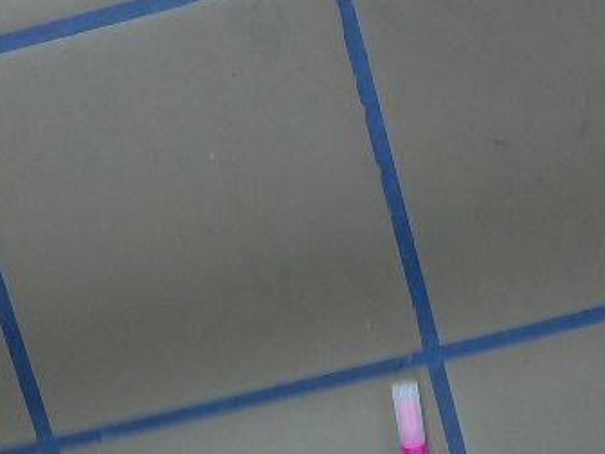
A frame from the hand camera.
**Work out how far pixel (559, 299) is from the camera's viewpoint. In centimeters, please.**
48.6 centimeters

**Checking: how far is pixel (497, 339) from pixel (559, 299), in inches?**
1.7 inches

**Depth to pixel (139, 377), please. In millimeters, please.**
512 millimeters

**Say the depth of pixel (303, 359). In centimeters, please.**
50.4 centimeters

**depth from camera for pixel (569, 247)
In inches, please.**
18.9 inches

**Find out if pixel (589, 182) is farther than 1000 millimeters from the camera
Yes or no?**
no

